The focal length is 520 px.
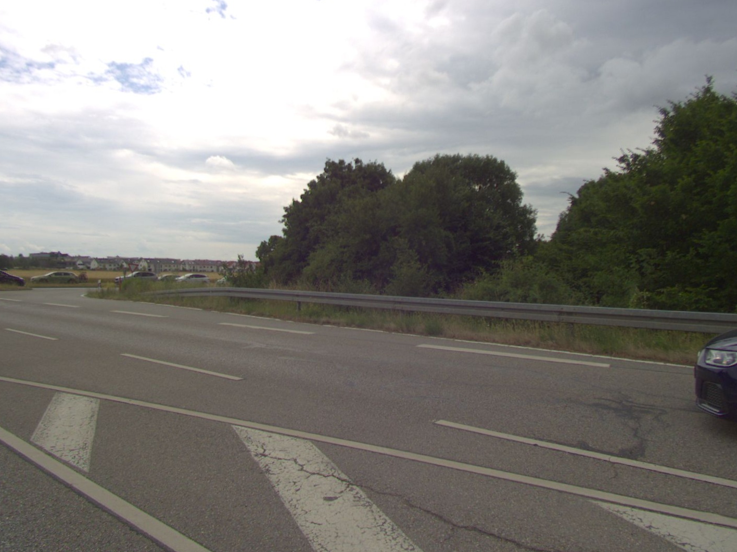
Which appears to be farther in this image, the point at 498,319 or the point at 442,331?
the point at 498,319

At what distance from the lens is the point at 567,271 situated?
57.8ft

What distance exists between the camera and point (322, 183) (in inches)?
1427

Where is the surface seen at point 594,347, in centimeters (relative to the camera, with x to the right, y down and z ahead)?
(372, 115, 900)

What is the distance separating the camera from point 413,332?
37.3 feet

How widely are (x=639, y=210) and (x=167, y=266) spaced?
852 inches

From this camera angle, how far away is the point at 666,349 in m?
8.36

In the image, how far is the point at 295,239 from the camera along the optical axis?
104ft

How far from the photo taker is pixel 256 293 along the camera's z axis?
16.9 m

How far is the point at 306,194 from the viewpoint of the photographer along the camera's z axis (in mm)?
35723

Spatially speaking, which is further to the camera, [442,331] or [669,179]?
[669,179]

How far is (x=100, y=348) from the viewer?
9.20 meters

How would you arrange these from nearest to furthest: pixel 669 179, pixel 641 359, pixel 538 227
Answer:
pixel 641 359 → pixel 669 179 → pixel 538 227

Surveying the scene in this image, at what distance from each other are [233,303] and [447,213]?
406 inches

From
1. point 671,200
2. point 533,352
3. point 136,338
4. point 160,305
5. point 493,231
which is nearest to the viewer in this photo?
point 533,352

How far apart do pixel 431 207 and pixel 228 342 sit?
12.1 meters

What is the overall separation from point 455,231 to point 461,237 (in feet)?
4.13

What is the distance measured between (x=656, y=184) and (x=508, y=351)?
373 inches

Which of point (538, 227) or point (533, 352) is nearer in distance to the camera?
point (533, 352)

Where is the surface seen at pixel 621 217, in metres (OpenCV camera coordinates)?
(7.35, -1.69, 15.82)

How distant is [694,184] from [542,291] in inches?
193

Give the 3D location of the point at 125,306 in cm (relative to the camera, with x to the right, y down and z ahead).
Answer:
(-939, 116, 1941)

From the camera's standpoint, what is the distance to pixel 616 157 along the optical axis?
15.9m
